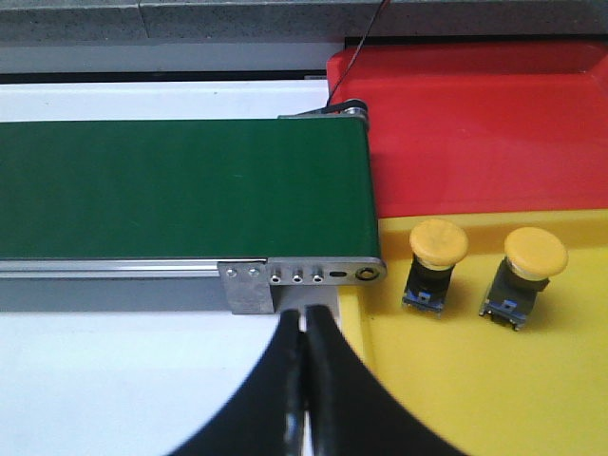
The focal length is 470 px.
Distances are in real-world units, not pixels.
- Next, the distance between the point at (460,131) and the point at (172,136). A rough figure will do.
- ~29 centimeters
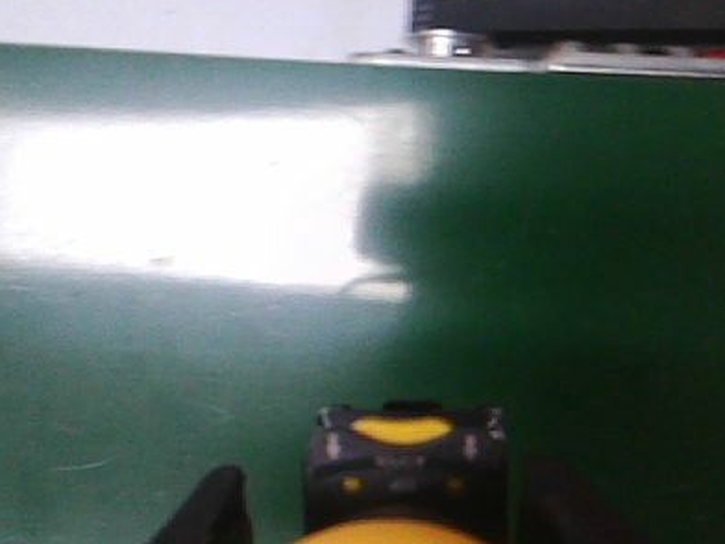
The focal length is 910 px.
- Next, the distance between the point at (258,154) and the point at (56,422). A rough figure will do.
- ~9 centimeters
